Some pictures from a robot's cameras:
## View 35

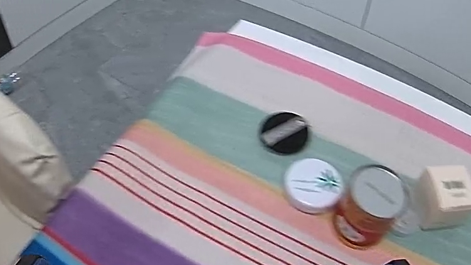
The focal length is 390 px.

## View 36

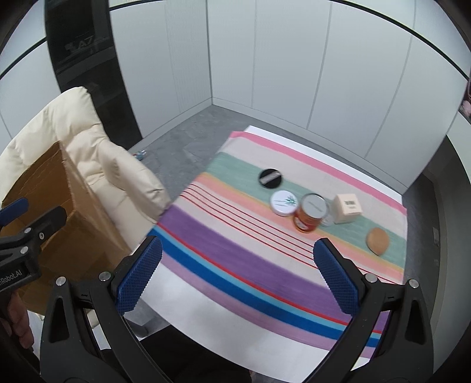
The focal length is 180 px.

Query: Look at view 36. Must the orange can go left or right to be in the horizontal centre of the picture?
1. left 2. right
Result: 1. left
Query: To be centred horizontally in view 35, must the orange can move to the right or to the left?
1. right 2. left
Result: 2. left
